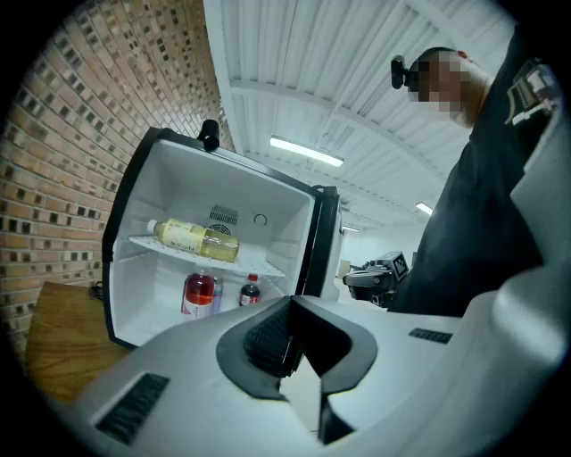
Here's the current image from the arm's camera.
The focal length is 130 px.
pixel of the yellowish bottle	194,239
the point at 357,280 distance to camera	11.5 inches
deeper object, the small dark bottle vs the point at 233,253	the small dark bottle
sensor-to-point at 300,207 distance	14.7 inches
